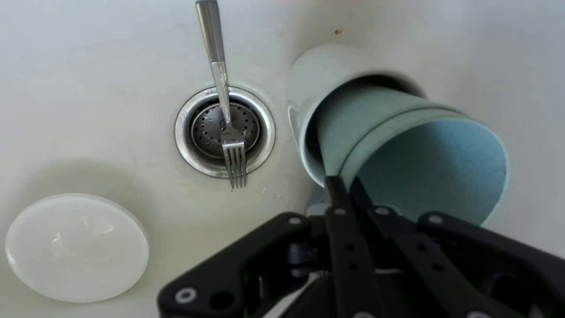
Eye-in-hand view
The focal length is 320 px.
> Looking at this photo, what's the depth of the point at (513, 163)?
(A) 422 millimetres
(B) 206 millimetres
A
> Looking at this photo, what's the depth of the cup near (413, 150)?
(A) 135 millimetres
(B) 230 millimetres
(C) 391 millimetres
B
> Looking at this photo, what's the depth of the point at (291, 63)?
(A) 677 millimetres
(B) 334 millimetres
B
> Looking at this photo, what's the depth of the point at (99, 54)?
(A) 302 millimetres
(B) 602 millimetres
A
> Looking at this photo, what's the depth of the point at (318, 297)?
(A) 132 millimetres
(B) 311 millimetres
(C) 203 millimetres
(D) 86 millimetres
D
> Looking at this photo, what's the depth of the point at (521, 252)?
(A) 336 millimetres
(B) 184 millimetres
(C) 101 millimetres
C
